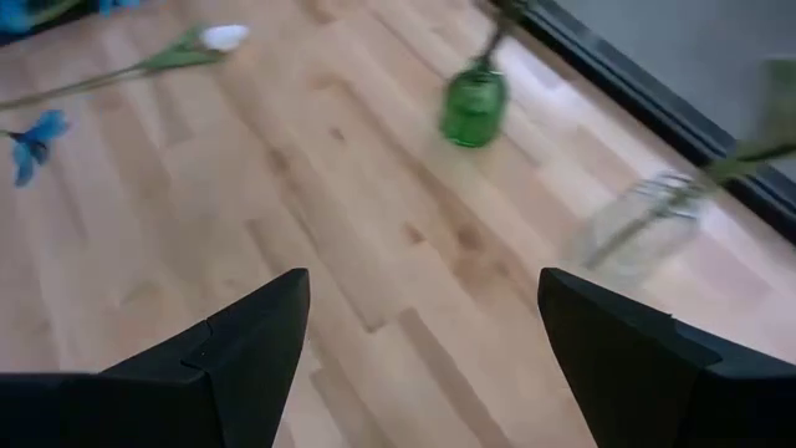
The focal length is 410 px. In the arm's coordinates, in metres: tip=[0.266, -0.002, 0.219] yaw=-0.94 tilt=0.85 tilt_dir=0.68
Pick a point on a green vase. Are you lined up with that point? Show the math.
Green vase: at (476, 93)
Where the gripper would land if lowered straight down: (426, 384)
Error right in the image ~ 0.054 m
Error up in the image ~ 0.248 m
Image right, in the arm's axes = (cos(yaw), sin(yaw)) = (cos(-0.94), sin(-0.94)) = (0.590, -0.808)
Image up, in the arm's axes = (-sin(yaw), cos(yaw)) = (0.808, 0.590)
Move = error right * image right + error up * image up = 0.054 * (0.590, -0.808) + 0.248 * (0.808, 0.590) = (0.232, 0.103) m
New position = tip + move = (0.266, -0.002) + (0.232, 0.103) = (0.498, 0.101) m
Length of the move = sqrt(0.232**2 + 0.103**2) = 0.254 m
Lined up (within 0.02 m)? 0.254 >= 0.02, so no
